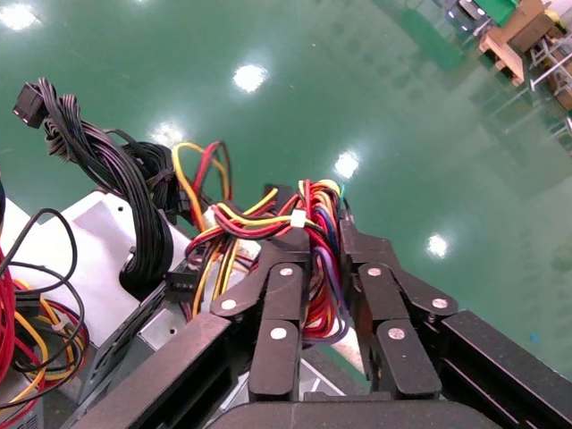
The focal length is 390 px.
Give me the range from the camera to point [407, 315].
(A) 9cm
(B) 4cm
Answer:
(A)
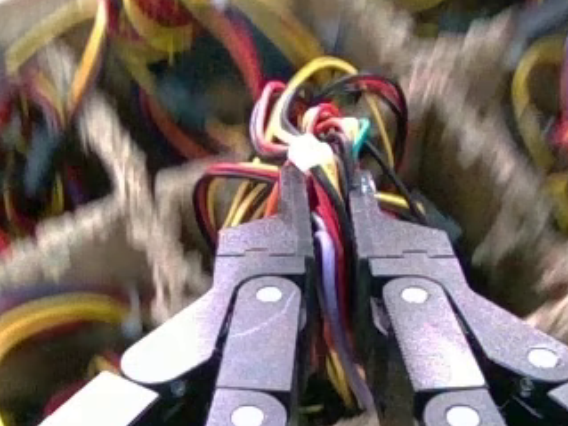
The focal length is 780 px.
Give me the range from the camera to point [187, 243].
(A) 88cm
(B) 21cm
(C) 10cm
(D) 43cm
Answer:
(B)
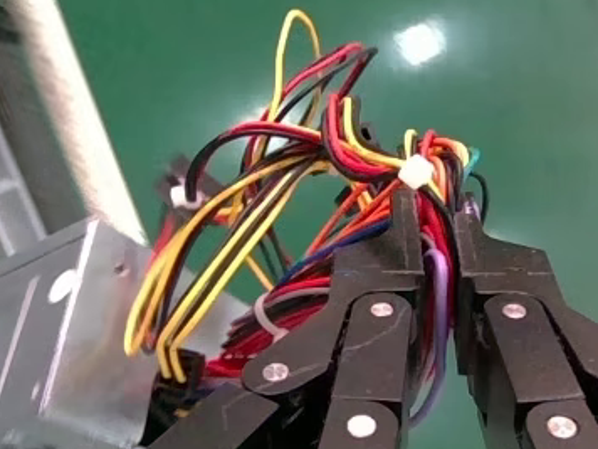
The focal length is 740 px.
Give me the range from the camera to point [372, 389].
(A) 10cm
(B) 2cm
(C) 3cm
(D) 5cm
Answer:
(A)
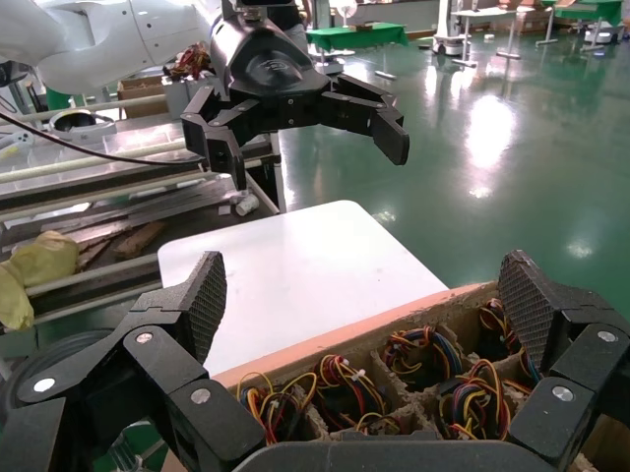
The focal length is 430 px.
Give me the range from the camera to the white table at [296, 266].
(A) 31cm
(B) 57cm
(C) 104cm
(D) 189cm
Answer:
(C)
